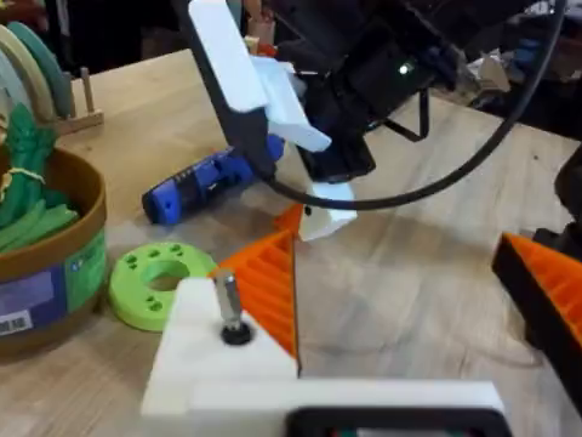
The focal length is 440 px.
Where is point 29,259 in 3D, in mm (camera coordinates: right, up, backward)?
(-151, -23, -256)

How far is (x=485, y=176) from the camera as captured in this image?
0.648m

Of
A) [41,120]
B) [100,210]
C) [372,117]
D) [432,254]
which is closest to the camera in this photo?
[100,210]

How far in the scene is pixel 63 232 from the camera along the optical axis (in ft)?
0.879

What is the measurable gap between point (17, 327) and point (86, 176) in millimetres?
118

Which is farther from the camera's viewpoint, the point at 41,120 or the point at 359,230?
the point at 41,120

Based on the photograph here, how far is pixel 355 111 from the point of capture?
0.350m

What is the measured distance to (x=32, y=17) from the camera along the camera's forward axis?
4.578 feet

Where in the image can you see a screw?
(230, 302)

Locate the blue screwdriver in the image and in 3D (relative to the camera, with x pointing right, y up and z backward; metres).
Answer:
(206, 182), at (-0.088, 0.037, -0.461)

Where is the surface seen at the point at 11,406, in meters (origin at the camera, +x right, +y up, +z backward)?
(-0.175, -0.118, -0.277)

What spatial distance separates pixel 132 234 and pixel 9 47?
0.860ft

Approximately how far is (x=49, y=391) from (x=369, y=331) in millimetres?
239

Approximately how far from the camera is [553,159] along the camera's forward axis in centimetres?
73.8

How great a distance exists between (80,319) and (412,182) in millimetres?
437

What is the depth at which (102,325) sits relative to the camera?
336 mm

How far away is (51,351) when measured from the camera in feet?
1.024

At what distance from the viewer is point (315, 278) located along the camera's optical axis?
415mm

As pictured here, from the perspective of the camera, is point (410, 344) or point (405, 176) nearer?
point (410, 344)
